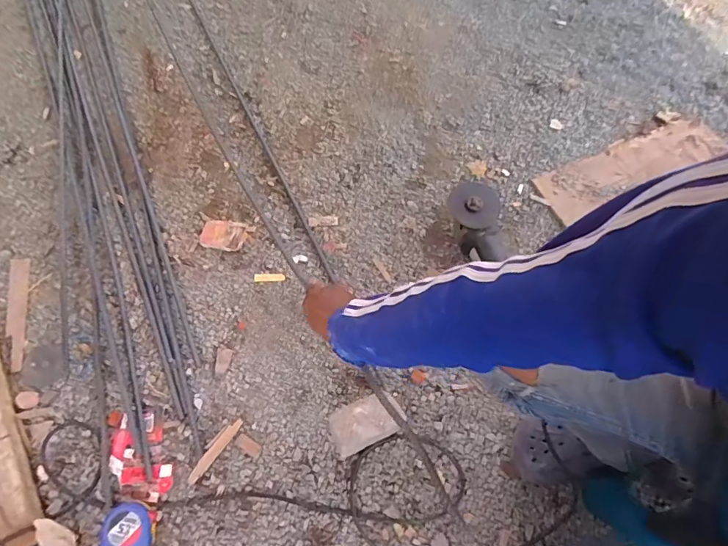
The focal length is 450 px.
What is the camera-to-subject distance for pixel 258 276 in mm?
884

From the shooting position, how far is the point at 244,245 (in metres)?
0.912

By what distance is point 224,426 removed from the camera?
2.460ft

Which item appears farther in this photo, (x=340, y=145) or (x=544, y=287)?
(x=340, y=145)

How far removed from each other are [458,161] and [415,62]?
0.322m

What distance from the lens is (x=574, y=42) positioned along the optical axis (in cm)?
124.2

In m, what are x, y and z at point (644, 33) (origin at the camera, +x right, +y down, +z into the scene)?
(0.813, -0.694, 1.311)

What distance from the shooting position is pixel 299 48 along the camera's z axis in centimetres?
115.9

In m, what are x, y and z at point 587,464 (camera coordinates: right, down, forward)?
(0.336, 0.287, 0.680)

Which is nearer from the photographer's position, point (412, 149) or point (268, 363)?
point (268, 363)

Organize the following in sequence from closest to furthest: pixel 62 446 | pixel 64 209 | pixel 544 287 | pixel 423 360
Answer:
pixel 544 287 < pixel 423 360 < pixel 62 446 < pixel 64 209

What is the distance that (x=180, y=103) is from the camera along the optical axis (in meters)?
1.072

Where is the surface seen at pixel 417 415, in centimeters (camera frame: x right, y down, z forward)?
(9.1, 24.3, 77.1)

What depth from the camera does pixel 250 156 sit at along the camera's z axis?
1012 millimetres

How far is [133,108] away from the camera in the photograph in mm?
1062

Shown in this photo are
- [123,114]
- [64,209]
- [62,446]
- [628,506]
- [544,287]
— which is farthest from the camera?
[123,114]

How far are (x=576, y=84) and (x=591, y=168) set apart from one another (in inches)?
11.56

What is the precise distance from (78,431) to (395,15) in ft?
3.965

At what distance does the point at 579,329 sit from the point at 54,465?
79.9 cm

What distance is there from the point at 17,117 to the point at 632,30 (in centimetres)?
162.3

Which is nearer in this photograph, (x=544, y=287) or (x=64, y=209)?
(x=544, y=287)

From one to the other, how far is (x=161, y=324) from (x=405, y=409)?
468 mm

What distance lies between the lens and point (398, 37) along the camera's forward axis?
119.5cm
